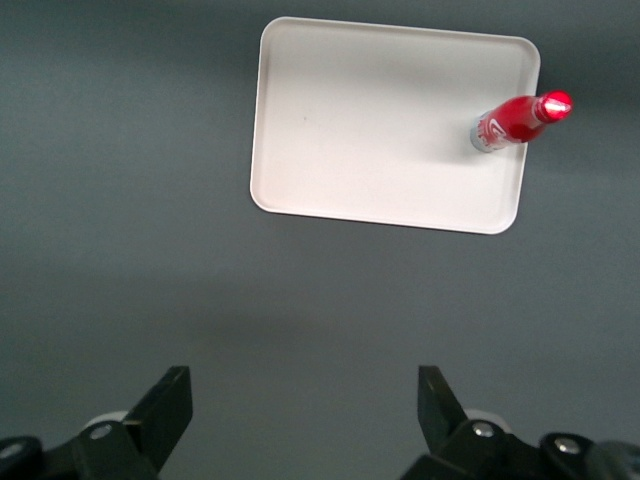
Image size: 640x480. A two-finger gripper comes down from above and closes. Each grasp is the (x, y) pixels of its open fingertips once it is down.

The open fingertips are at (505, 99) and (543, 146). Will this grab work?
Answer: No

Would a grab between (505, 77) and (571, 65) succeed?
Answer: No

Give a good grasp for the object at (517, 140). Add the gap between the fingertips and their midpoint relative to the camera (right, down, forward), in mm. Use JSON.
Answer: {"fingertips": [[525, 92], [547, 135]], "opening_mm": 49, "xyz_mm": [213, -128, 385]}

